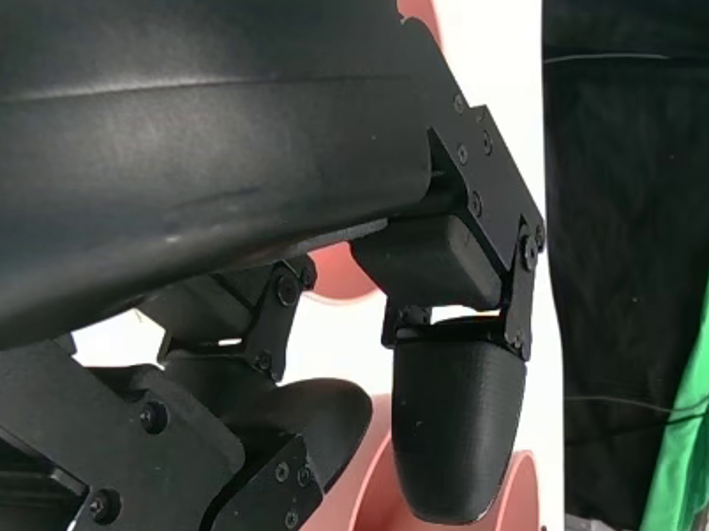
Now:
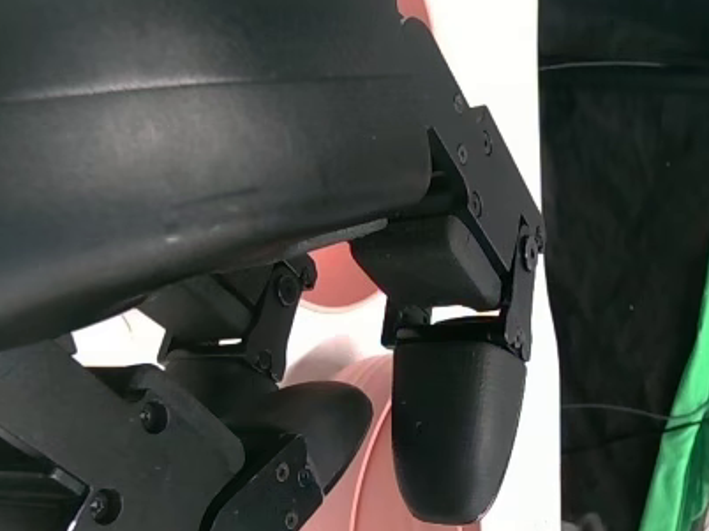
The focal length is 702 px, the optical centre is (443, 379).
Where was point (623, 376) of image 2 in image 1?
[626, 369]
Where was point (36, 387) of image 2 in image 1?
on the gripper
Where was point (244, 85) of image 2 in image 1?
on the gripper
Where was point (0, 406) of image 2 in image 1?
on the gripper
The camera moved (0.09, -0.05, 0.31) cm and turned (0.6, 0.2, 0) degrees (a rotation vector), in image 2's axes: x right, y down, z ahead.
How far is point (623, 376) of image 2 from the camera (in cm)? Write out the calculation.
Same point in image 1: (626, 369)
Lens distortion: small
Corrected for the turn = (626, 369) rotated by (-0.6, -0.2, 0) degrees = (623, 376)
Parallax in x = 623 - 623 = 0 px, too small to triangulate
Estimated depth ~ 96.6 cm
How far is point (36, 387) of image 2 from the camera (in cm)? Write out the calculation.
Same point in image 1: it moves with the camera, so can't triangulate
Estimated depth ~ 7.0 cm
